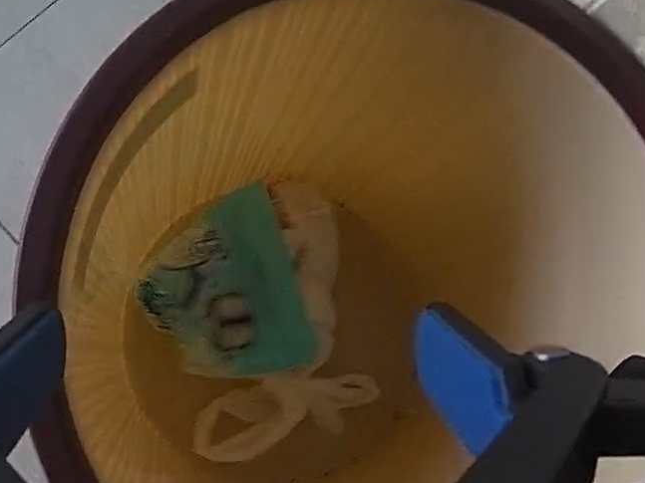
* **the teal plastic wrapper physical width:** 8.3 centimetres.
* **depth to the round bin:** 32.8 centimetres.
* **distance the round bin at pixel column 504, row 165 to the teal plastic wrapper at pixel column 222, row 287:** 16.2 centimetres.
* **the teal plastic wrapper depth estimate:** 39.5 centimetres.
